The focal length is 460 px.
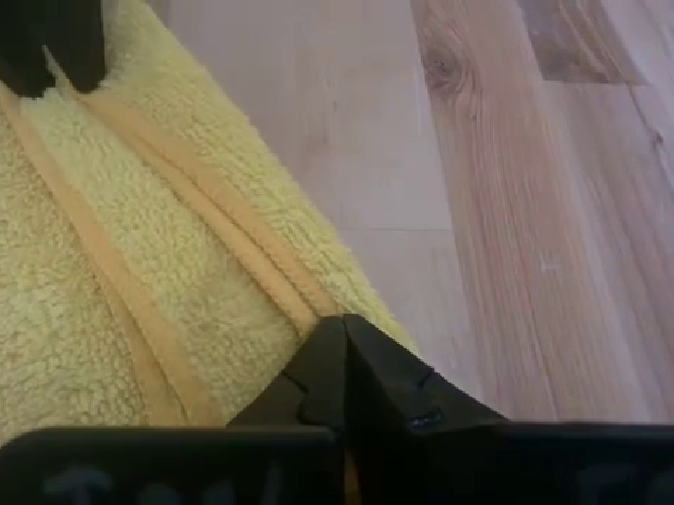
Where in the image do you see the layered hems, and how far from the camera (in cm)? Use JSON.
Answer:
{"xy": [294, 303], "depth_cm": 11.0}

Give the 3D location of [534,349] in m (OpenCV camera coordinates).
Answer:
(0.051, 0.025, 0.123)

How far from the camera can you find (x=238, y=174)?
0.12 meters

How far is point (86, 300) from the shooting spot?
0.10 m

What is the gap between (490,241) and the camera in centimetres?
13.4

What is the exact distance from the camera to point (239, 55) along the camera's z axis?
14.4 centimetres

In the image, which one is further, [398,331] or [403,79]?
[403,79]

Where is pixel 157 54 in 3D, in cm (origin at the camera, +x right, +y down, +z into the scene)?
(-5.4, -5.9, 13.2)

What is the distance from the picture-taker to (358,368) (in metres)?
0.08

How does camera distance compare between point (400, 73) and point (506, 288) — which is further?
point (400, 73)

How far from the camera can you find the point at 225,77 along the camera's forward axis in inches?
5.48

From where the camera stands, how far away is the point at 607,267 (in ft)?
0.45

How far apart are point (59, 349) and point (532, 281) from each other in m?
0.12

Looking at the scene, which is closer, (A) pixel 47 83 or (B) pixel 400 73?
(A) pixel 47 83

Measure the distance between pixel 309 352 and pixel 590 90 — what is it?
0.14 metres

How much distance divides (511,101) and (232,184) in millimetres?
98

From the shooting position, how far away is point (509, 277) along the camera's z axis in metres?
0.13

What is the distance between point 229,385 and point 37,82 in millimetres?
99
